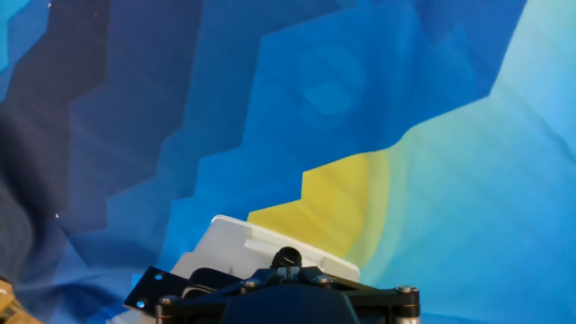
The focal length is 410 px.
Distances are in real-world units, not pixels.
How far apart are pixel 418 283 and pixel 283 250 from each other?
16.8 cm

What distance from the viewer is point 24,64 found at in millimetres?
403

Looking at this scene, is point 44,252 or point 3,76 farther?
point 44,252

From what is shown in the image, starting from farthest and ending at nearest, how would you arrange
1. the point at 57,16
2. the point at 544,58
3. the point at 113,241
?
the point at 113,241 → the point at 57,16 → the point at 544,58

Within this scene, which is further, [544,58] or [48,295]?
[48,295]

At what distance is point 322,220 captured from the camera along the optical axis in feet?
1.40

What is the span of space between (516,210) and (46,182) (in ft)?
1.62

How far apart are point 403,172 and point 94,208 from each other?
0.34 m

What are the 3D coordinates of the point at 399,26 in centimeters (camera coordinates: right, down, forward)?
(8.7, -11.5, 33.2)

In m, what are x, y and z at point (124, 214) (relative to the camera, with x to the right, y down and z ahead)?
(-0.190, 0.053, 0.465)

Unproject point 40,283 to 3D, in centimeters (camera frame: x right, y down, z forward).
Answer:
(-29.6, 13.6, 48.0)

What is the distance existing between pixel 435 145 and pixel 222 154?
20.5 centimetres

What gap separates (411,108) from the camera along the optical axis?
360 millimetres

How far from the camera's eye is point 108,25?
1.226ft

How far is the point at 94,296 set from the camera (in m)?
0.53

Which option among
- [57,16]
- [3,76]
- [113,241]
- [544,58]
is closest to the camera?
[544,58]

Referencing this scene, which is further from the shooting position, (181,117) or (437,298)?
(437,298)

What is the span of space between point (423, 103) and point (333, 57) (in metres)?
0.09

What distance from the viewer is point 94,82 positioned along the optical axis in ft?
1.31

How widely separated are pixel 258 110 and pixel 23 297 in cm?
37.7

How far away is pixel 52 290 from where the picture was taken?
49.5 cm

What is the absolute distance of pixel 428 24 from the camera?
328 millimetres

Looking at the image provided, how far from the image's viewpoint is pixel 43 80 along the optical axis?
0.41 meters
